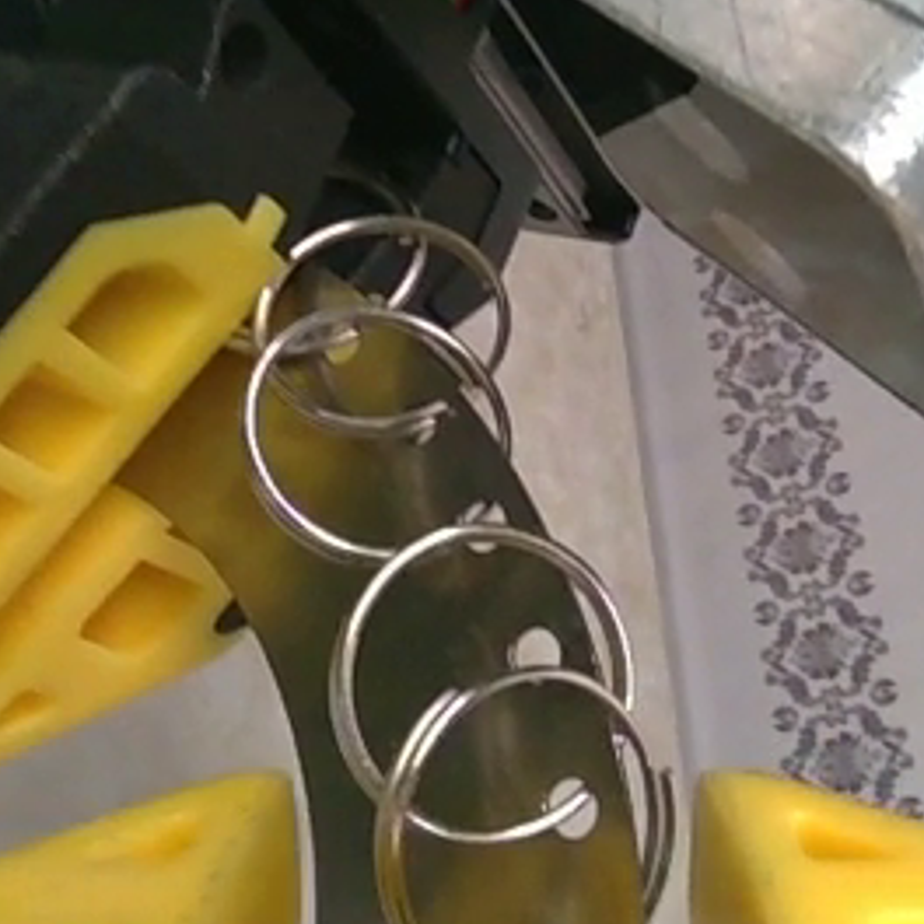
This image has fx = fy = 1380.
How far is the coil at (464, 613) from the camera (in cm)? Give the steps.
Physical span ≈ 2.2 cm
Opposite edges: (333, 654), (597, 573)
Apparent span = √((597 − 333)² + (654 − 573)²) = 276 px
Depth = focal length × physical span ÷ apparent span = 1380 × 2.2 ÷ 276 = 11.0 cm
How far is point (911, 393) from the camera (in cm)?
10.3
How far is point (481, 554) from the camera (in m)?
0.108
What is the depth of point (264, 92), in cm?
11.8
